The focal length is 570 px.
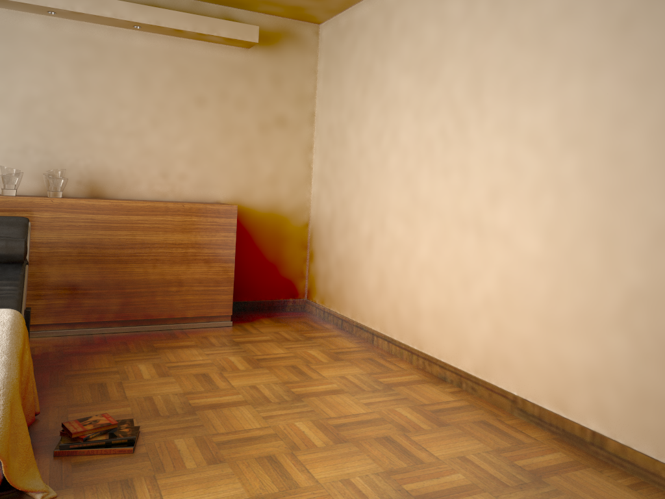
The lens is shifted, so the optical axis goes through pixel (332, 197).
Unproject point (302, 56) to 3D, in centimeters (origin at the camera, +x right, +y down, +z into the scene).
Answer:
(-25, -121, 491)

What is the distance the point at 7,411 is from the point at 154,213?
2.30m

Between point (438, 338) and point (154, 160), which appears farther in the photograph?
point (154, 160)

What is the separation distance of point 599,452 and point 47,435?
2.22m

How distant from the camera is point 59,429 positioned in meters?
2.33

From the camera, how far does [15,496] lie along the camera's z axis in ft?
6.00

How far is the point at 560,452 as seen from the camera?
2.36m

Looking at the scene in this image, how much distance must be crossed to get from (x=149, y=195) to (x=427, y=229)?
2.19 m

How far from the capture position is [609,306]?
232 cm

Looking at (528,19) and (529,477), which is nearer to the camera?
(529,477)

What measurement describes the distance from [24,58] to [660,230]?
13.1 feet

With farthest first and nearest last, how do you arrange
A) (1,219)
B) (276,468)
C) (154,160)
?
(154,160) > (1,219) > (276,468)

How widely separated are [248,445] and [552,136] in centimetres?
187

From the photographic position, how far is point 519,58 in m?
2.83

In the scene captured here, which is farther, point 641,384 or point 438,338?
point 438,338

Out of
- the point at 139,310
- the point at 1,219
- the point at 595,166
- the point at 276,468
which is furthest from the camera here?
the point at 139,310

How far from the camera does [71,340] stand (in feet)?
12.0

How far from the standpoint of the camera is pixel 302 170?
4933 mm

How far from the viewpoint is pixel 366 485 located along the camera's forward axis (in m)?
2.01

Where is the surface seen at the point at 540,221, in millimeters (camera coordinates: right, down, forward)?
(965, 108, 2660)

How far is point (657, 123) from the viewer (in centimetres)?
217

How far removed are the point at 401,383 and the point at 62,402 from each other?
5.56 ft

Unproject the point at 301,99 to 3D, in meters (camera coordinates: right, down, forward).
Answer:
(-0.26, -0.84, 4.91)
